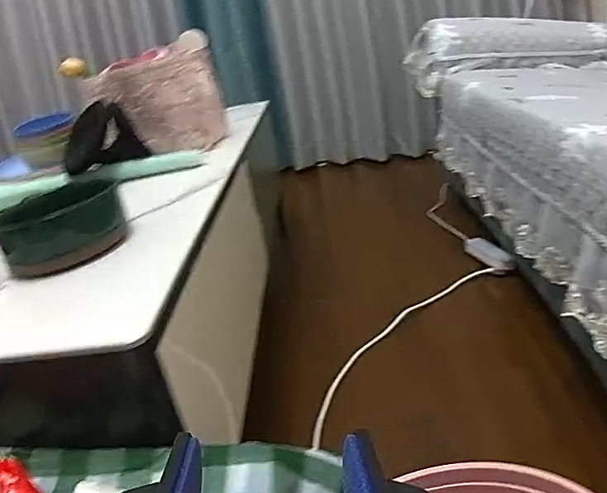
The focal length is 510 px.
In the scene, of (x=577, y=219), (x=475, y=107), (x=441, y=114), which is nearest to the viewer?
(x=577, y=219)

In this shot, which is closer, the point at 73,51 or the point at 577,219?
the point at 577,219

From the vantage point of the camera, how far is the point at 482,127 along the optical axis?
3.766 feet

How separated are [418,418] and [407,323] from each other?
28.8 cm

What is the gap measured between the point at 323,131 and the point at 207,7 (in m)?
0.722

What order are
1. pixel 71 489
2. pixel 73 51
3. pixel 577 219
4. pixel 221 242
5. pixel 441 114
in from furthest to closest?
pixel 73 51 > pixel 441 114 > pixel 577 219 > pixel 221 242 > pixel 71 489

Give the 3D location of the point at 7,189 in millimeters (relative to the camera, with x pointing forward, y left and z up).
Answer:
(755, 496, 113)

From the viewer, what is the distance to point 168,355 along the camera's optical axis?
35.2cm

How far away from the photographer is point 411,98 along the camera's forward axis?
209.4 cm

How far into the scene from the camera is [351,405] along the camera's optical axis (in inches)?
32.33

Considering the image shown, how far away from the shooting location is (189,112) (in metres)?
0.838

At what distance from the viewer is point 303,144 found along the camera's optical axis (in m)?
2.199

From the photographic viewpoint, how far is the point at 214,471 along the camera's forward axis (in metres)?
0.329

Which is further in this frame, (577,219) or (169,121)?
(169,121)

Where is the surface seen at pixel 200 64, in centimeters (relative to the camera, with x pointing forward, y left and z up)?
(84.7, 17.5, 32.5)

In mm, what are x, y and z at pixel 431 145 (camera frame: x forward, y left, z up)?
(2172, -561, 456)

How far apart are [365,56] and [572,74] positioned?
0.940 meters

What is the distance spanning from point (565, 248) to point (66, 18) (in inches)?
82.72

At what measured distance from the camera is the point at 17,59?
1947 mm

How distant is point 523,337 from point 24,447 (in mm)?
878

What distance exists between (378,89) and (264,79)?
18.84 inches

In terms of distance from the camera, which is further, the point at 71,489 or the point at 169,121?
the point at 169,121

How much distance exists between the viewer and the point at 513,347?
2.953 ft
